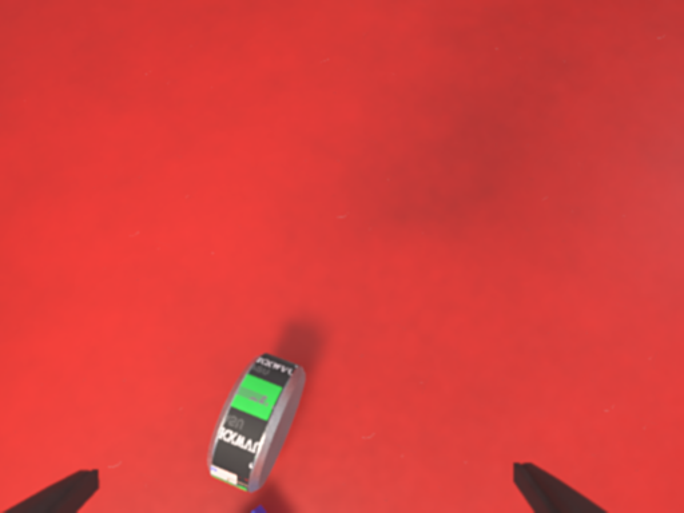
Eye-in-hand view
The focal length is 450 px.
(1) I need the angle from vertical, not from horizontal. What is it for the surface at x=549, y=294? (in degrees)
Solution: 90 deg
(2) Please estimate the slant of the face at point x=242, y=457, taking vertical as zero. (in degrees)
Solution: 57 deg
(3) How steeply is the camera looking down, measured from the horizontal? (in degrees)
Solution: 67 deg
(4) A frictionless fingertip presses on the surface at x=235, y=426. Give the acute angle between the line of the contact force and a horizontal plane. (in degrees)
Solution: 78 deg
